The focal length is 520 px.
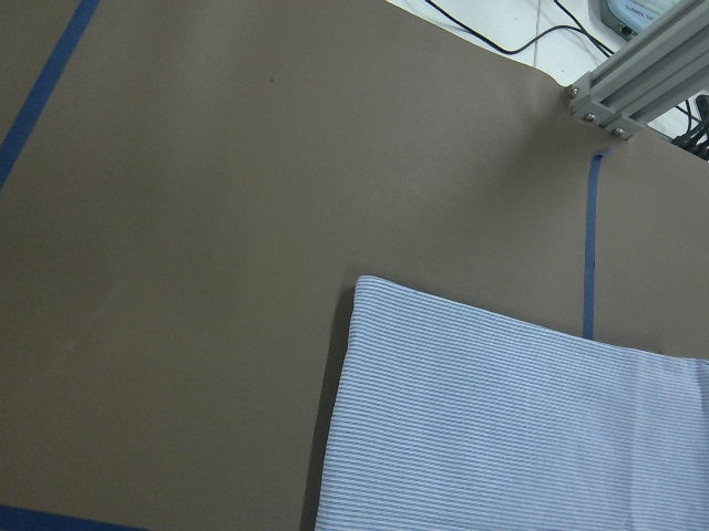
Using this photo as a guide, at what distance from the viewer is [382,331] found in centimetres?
32.7

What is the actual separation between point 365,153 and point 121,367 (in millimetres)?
209

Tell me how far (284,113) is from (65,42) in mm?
136

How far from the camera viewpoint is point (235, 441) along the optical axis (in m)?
0.277

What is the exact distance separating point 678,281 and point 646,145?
132 millimetres

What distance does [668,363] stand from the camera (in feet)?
1.339

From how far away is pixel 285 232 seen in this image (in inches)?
12.77

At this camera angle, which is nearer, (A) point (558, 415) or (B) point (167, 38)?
(B) point (167, 38)

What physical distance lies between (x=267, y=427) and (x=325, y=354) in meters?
0.054

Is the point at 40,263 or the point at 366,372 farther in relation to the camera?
the point at 366,372

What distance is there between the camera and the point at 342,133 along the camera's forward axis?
36.2 cm

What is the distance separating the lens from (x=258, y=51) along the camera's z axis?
1.170 ft

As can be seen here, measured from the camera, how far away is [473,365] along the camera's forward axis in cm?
34.3

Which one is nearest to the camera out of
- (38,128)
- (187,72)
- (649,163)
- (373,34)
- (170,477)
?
(170,477)

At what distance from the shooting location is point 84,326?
26.7 centimetres

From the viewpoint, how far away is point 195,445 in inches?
10.62

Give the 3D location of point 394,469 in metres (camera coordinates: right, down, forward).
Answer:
(0.023, 0.118, 0.301)

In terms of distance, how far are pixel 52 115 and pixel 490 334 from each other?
0.304 meters

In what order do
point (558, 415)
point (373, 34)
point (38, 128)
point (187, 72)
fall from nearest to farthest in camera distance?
point (38, 128) < point (187, 72) < point (558, 415) < point (373, 34)

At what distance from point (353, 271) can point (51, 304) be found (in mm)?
171

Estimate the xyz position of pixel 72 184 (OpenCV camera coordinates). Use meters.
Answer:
(-0.157, -0.047, 0.286)

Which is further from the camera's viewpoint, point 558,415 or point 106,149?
point 558,415

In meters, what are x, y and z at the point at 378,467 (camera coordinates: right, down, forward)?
(0.013, 0.115, 0.297)
